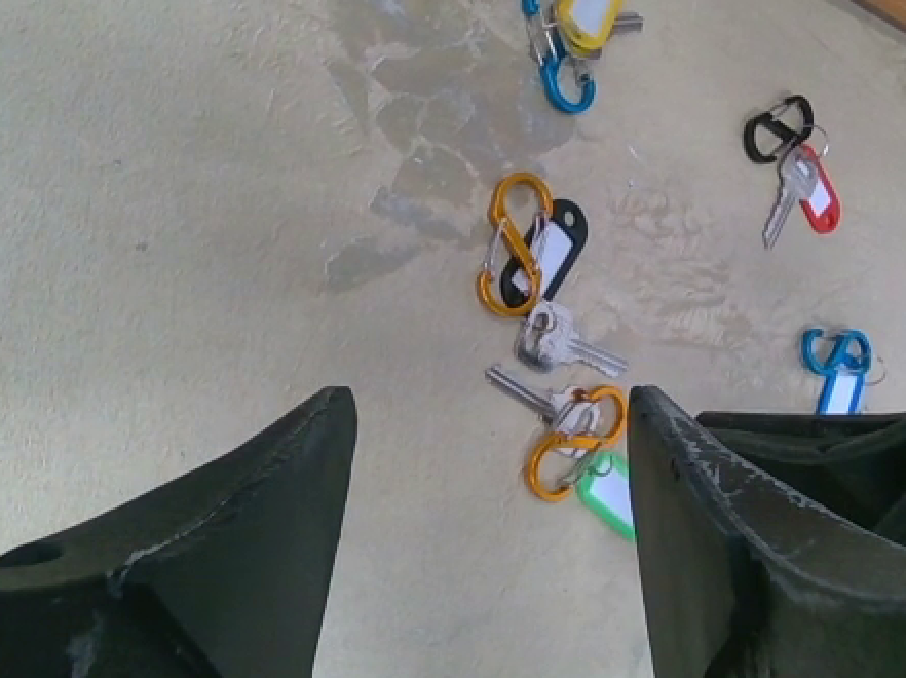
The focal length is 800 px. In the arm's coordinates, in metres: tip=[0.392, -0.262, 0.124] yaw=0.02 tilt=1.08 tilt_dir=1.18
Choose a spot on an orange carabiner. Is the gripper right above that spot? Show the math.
Orange carabiner: at (508, 233)
Where the gripper would land: (284, 387)
Offset right in the picture ≈ 0.074 m
Offset up in the picture ≈ 0.052 m
Picture right, in the arm's axes = (cos(yaw), sin(yaw)) = (cos(0.02), sin(0.02)) = (1.000, 0.020)
Picture up, in the arm's axes = (-sin(yaw), cos(yaw)) = (-0.020, 1.000)
Move = offset right · picture right + offset up · picture up = 0.074 · (1.000, 0.020) + 0.052 · (-0.020, 1.000) = (0.073, 0.053) m
New position = tip + move = (0.392, -0.262) + (0.073, 0.053) = (0.465, -0.209) m
Distance to move = √(0.073² + 0.053²) = 0.090 m
Lined up (within 0.02 m)? 0.090 ≥ 0.02, so no
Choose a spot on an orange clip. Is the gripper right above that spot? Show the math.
Orange clip: at (590, 442)
Where the gripper would land: (284, 387)
Offset right in the picture ≈ 0.117 m
Offset up in the picture ≈ -0.023 m
Picture right, in the arm's axes = (cos(yaw), sin(yaw)) = (cos(0.02), sin(0.02)) = (1.000, 0.020)
Picture up, in the arm's axes = (-sin(yaw), cos(yaw)) = (-0.020, 1.000)
Move = offset right · picture right + offset up · picture up = 0.117 · (1.000, 0.020) + (-0.023) · (-0.020, 1.000) = (0.117, -0.021) m
New position = tip + move = (0.392, -0.262) + (0.117, -0.021) = (0.509, -0.283) m
Distance to move = √(0.117² + (-0.021)²) = 0.119 m
Lined up (within 0.02 m)? 0.119 ≥ 0.02, so no
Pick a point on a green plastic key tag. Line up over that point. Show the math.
Green plastic key tag: at (602, 487)
Where the gripper would land: (284, 387)
Offset right in the picture ≈ 0.121 m
Offset up in the picture ≈ -0.039 m
Picture right, in the arm's axes = (cos(yaw), sin(yaw)) = (cos(0.02), sin(0.02)) = (1.000, 0.020)
Picture up, in the arm's axes = (-sin(yaw), cos(yaw)) = (-0.020, 1.000)
Move = offset right · picture right + offset up · picture up = 0.121 · (1.000, 0.020) + (-0.039) · (-0.020, 1.000) = (0.122, -0.037) m
New position = tip + move = (0.392, -0.262) + (0.122, -0.037) = (0.514, -0.299) m
Distance to move = √(0.122² + (-0.037)²) = 0.127 m
Lined up already (within 0.02 m)? 0.127 ≥ 0.02, so no
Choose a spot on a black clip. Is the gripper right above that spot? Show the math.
Black clip: at (777, 128)
Where the gripper would land: (284, 387)
Offset right in the picture ≈ 0.226 m
Offset up in the picture ≈ 0.114 m
Picture right, in the arm's axes = (cos(yaw), sin(yaw)) = (cos(0.02), sin(0.02)) = (1.000, 0.020)
Picture up, in the arm's axes = (-sin(yaw), cos(yaw)) = (-0.020, 1.000)
Move = offset right · picture right + offset up · picture up = 0.226 · (1.000, 0.020) + 0.114 · (-0.020, 1.000) = (0.224, 0.119) m
New position = tip + move = (0.392, -0.262) + (0.224, 0.119) = (0.616, -0.143) m
Distance to move = √(0.224² + 0.119²) = 0.254 m
Lined up (within 0.02 m)? 0.254 ≥ 0.02, so no
